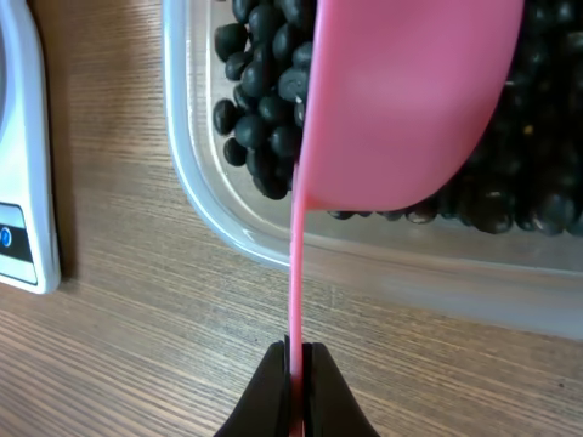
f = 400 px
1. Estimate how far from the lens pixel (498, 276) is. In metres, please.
The camera is 0.080 m from pixel (498, 276).
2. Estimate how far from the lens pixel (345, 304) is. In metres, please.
The camera is 0.174 m from pixel (345, 304).
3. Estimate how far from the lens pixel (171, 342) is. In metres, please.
The camera is 0.231 m from pixel (171, 342).
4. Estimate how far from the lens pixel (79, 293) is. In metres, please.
The camera is 0.269 m from pixel (79, 293).
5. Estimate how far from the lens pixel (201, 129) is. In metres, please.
The camera is 0.113 m from pixel (201, 129).
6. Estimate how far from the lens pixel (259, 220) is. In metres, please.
The camera is 0.108 m from pixel (259, 220).
